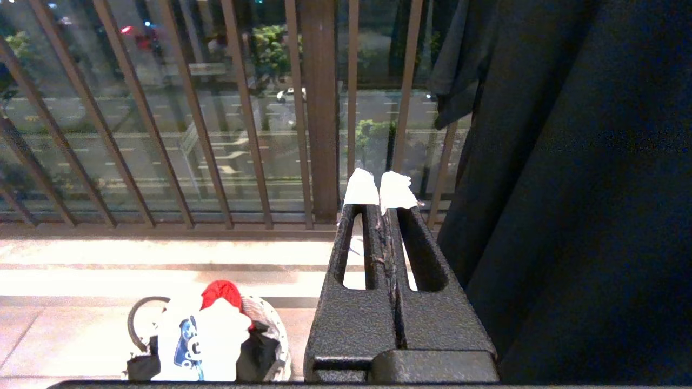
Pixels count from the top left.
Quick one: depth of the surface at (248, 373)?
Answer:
I'd estimate 71.0 cm.
